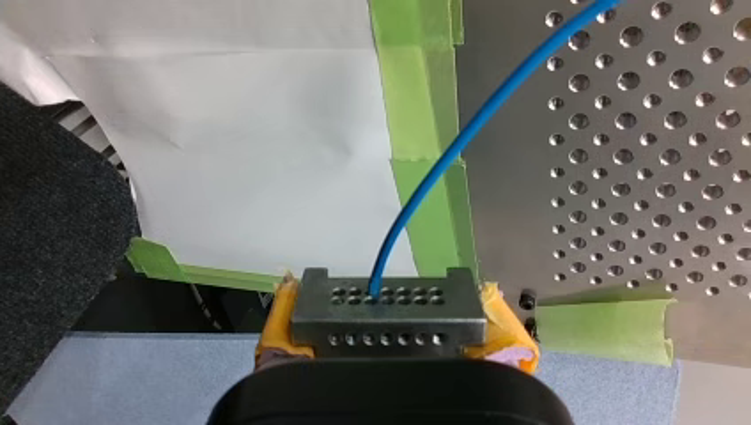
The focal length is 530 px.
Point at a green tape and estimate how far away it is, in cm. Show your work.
Position in the image: (603, 330)
Opposite edges: (539, 332), (663, 332)
Size in pixels = 663 - 539 = 124 px
True size ≈ 7.4 cm
Depth = focal length × true size / size in pixels = 530 × 7.4 / 124 = 31.6 cm
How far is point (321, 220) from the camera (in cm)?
37.0
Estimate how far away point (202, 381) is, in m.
0.467
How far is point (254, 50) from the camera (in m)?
0.294
